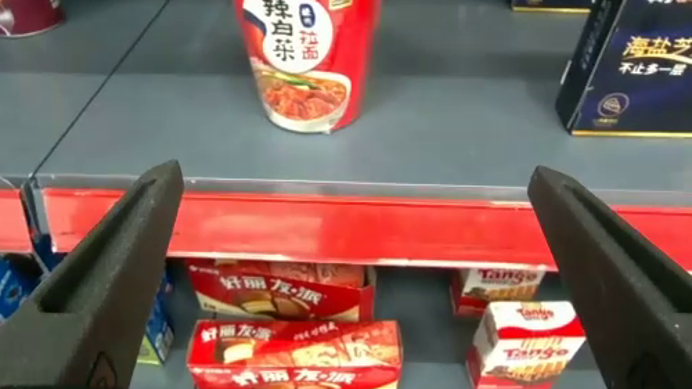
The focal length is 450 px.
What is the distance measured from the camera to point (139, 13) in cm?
44.2

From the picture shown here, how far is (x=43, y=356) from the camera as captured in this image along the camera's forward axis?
6.4 cm

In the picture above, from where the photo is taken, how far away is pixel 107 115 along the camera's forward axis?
12.51 inches

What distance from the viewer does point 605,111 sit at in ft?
0.981

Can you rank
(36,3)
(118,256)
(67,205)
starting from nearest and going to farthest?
(118,256), (67,205), (36,3)

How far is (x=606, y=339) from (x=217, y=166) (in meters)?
0.235

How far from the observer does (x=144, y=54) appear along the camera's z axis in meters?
0.382

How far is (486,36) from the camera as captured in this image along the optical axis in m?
0.425

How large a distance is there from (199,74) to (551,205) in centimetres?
31.4

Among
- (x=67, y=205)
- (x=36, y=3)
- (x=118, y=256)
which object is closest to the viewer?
(x=118, y=256)

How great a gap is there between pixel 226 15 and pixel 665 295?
44.1 centimetres

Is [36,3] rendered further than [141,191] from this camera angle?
Yes

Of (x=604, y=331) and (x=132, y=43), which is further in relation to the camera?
(x=132, y=43)

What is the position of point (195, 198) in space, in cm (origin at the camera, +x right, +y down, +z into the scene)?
(-9.1, 0.3, 27.1)

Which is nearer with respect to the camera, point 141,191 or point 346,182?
point 141,191

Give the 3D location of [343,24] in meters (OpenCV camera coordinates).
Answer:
(-0.001, -0.101, 0.267)

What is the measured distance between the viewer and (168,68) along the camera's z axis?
1.200 ft

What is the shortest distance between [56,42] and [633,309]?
1.543ft

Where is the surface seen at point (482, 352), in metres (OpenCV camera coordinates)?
(0.172, 0.200, 0.581)

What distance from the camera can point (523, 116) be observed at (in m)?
0.330

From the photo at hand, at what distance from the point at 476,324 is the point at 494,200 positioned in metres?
0.450

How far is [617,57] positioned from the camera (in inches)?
10.74

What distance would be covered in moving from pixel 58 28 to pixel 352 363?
46.7 centimetres
